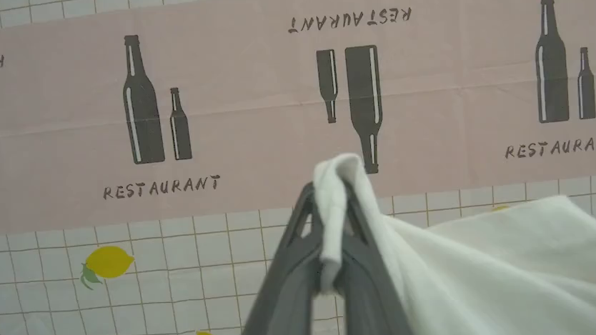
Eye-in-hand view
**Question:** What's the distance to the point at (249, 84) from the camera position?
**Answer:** 19.8 in

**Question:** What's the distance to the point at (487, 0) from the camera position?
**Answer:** 18.8 in

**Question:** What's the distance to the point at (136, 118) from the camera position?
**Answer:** 20.2 in

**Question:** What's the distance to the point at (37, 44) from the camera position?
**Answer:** 19.9 in

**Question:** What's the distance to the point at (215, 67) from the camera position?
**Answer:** 19.7 in

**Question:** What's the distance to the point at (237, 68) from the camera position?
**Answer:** 19.7 in

